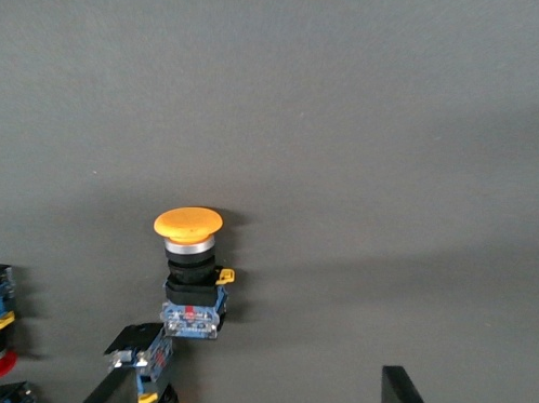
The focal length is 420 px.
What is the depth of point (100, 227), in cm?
27.4
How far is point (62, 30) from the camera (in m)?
0.23
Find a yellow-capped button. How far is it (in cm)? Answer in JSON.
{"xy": [185, 226], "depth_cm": 24.1}
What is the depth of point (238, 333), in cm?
29.4
